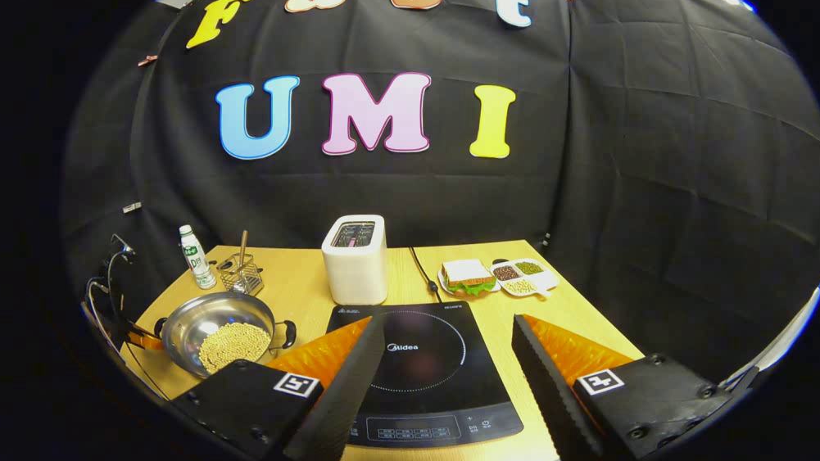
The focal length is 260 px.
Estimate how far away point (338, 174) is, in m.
0.850
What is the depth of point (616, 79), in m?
0.751
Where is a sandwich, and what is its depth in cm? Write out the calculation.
Position in the image: (468, 279)
Edge pixels: (443, 279), (492, 276)
Span in the image = √((492 - 443)² + (279 - 276)²) = 49 px
Real span ≈ 11.4 cm
Depth = focal length × real span / span in the image = 260 × 11.4 / 49 = 60.5 cm
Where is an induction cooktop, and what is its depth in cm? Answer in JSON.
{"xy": [436, 404], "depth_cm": 24.9}
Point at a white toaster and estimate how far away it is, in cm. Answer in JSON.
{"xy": [356, 238], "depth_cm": 56.2}
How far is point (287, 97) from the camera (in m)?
0.709
